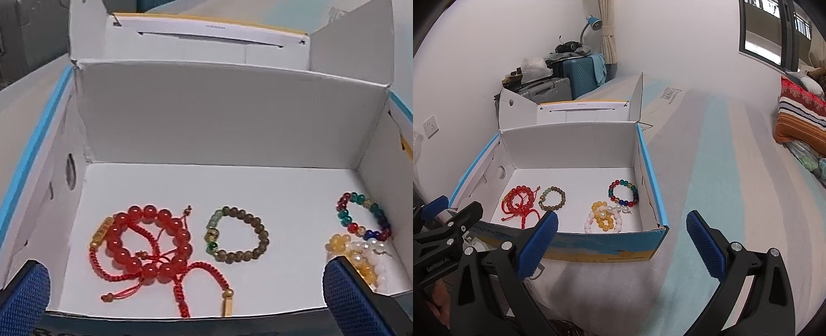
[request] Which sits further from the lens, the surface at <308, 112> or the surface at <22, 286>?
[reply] the surface at <308, 112>
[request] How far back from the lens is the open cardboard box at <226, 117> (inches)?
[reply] around 13.4 inches
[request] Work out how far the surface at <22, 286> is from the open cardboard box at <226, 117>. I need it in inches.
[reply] around 11.0 inches
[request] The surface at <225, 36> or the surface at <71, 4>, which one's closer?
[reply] the surface at <71, 4>
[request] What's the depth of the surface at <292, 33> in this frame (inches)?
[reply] around 21.3 inches
